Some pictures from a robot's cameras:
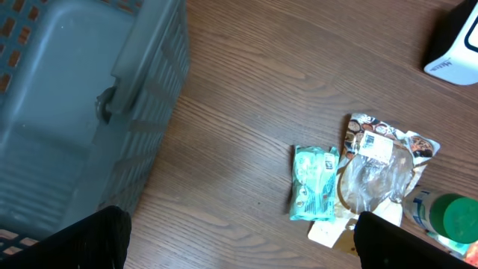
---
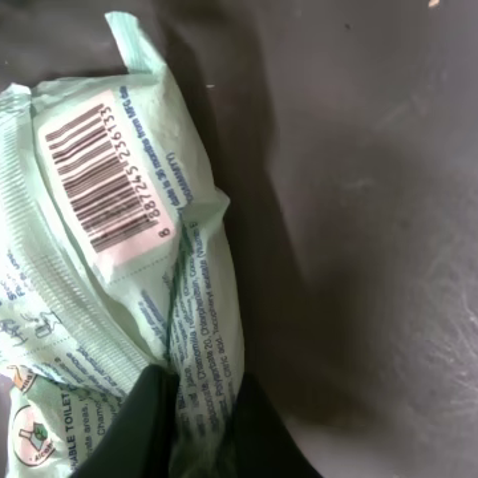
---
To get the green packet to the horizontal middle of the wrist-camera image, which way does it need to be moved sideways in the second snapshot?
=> Right.
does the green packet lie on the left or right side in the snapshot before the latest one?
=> Right.
